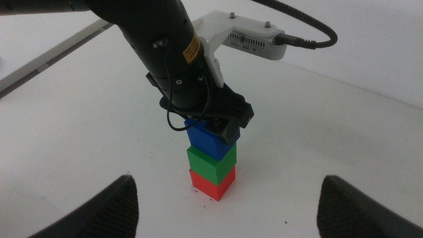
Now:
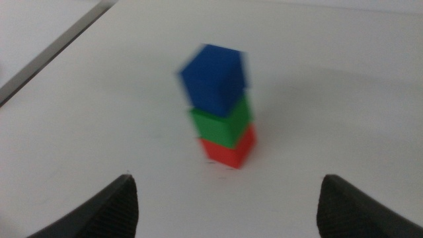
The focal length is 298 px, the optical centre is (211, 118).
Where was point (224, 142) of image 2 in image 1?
[212, 180]
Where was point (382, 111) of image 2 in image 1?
[338, 172]
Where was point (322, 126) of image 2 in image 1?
[290, 176]
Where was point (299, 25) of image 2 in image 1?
[284, 81]
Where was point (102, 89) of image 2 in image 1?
[104, 103]
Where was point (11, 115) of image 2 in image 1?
[11, 110]
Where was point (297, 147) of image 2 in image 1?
[268, 190]
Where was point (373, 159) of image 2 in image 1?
hidden
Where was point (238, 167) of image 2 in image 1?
[219, 200]
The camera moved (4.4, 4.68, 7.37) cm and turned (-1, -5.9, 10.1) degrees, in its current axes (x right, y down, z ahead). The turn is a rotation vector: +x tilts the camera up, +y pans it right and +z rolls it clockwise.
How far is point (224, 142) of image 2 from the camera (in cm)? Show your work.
Match in image 1: (212, 180)
Lens distortion: small
Corrected for the turn = (212, 180) rotated by (1, 5.9, -10.1) degrees = (253, 171)
Disparity in x = 253 - 224 = 29 px
Pixels from centre = 253 - 211 = 42 px
Depth = (focal length * move right - pixels from centre * move ahead) / disparity = (298 * 4.4 - 42 * 7.37) / 29 = (1311.2 - 309.54) / 29 = 1001.66 / 29 = 34.5 cm
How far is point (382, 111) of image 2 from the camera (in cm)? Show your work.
Match in image 1: (338, 172)
Lens distortion: small
Corrected for the turn = (338, 172) rotated by (1, 5.9, -10.1) degrees = (383, 142)
Disparity in y = 142 - 111 = 31 px
Pixels from centre = 142 - 118 = 24 px
Depth = (focal length * move down - pixels from centre * move ahead) / disparity = (298 * 4.68 - 24 * 7.37) / 31 = (1394.64 - 176.88) / 31 = 1217.76 / 31 = 39.3 cm
